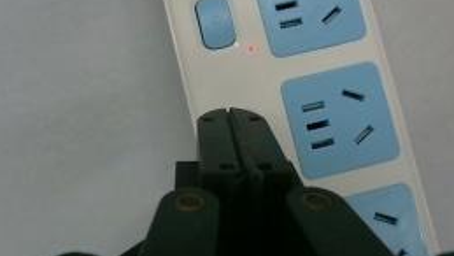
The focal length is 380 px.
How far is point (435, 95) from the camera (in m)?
0.16
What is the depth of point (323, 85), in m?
0.13
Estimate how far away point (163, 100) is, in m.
0.15
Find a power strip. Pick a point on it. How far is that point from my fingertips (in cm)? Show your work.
Where the fingertips would meet: at (230, 139), depth: about 11.4 cm
Power strip: at (276, 39), depth: about 13.0 cm
Forward = object depth - fingertip depth = 13.0 - 11.4 = 1.6 cm
Right of the fingertips: about 1.7 cm
Down from the fingertips: about -3.3 cm
Total distance = sqrt(forward^2 + right^2 + down^2) = sqrt(1.6^2 + 1.7^2 + (-3.3)^2) = 4.0 cm
